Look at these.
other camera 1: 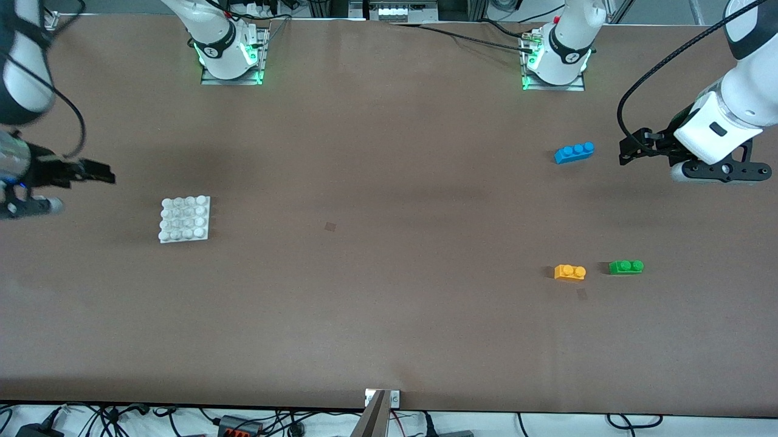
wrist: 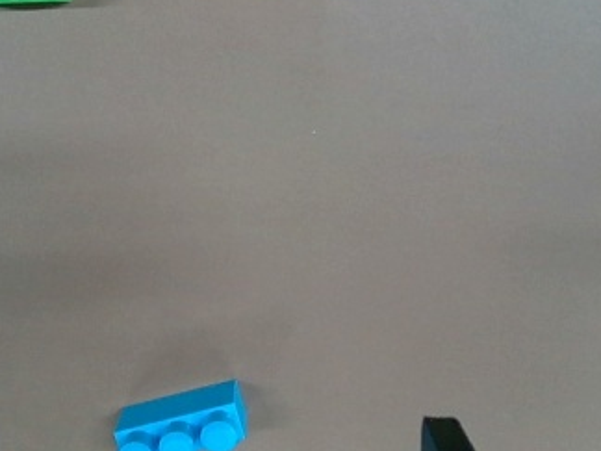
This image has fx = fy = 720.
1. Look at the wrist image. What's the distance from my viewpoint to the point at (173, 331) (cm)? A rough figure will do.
57
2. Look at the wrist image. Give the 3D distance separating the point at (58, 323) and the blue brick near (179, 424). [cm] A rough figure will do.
12
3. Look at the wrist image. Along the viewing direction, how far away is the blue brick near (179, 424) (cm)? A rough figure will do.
55
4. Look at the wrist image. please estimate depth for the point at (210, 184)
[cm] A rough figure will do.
54
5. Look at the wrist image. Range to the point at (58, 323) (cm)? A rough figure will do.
56
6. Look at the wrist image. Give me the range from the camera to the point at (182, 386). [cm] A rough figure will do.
58
